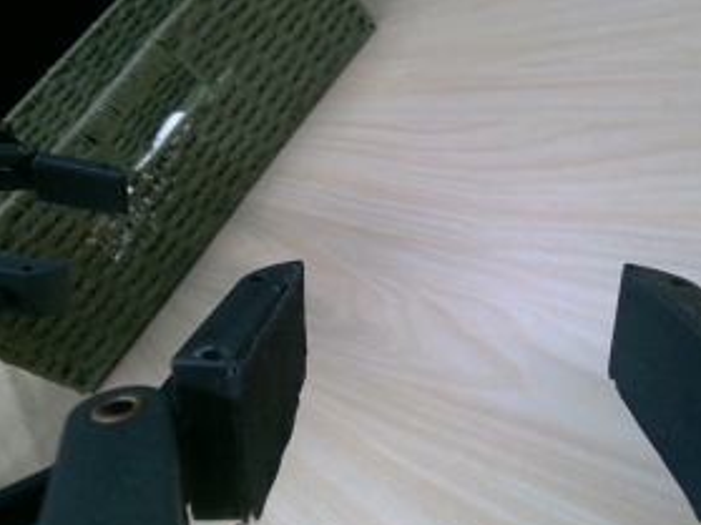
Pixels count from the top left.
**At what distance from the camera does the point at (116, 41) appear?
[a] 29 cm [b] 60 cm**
b

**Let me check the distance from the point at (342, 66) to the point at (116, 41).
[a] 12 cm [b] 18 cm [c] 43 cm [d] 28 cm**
d

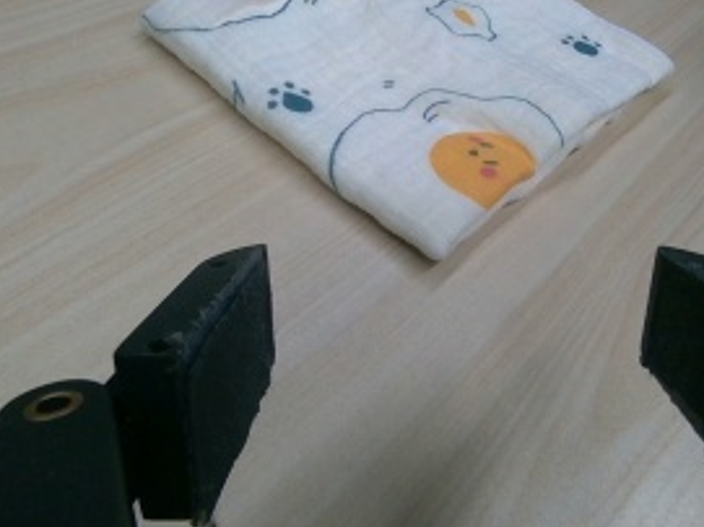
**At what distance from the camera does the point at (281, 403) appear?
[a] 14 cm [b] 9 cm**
a

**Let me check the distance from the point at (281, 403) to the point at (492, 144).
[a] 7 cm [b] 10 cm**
b

